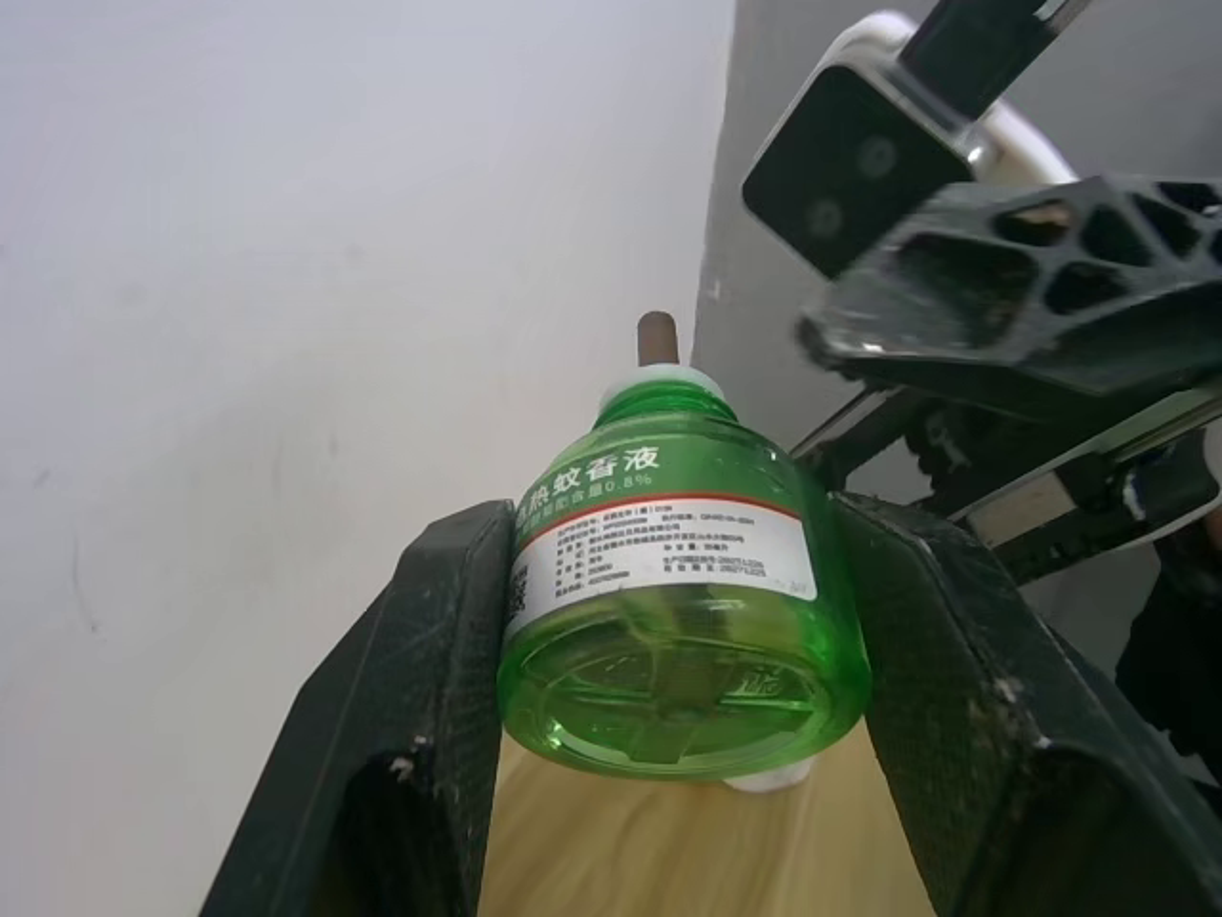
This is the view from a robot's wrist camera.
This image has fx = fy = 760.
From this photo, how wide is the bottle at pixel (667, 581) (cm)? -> 3.7 centimeters
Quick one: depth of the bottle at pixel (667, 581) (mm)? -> Roughly 73 millimeters.
